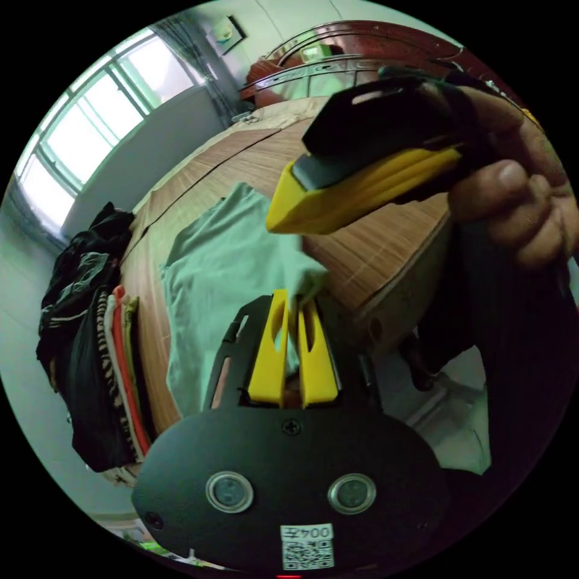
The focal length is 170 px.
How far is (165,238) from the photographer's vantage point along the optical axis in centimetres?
52.1

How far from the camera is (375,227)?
0.878ft

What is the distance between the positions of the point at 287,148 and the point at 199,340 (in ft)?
2.40

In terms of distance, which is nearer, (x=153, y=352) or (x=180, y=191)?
(x=153, y=352)

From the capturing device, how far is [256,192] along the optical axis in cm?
39.6

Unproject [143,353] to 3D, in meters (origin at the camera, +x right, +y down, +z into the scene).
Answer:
(-0.399, 0.155, 0.335)

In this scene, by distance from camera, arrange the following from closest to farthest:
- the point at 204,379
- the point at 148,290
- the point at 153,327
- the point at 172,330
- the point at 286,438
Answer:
the point at 286,438
the point at 204,379
the point at 172,330
the point at 153,327
the point at 148,290

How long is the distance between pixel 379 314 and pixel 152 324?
1.692ft

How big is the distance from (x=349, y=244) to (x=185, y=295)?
1.100 ft

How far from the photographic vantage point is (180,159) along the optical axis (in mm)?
1535

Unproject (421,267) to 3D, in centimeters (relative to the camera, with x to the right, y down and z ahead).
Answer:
(20.8, -4.5, 22.7)

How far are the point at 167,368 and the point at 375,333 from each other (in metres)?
0.41

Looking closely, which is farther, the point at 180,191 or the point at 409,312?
the point at 180,191

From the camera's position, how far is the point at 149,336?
1.137ft

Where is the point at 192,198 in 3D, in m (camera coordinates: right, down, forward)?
(-0.432, -0.413, 0.586)

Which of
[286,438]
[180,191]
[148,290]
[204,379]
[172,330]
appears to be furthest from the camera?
[180,191]

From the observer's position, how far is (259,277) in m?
0.28

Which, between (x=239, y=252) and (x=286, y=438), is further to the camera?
(x=239, y=252)

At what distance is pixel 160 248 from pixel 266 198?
44.6cm

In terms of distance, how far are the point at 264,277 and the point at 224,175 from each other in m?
0.61

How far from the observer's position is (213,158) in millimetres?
780

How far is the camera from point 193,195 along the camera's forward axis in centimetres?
59.8

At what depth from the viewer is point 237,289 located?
0.28 meters
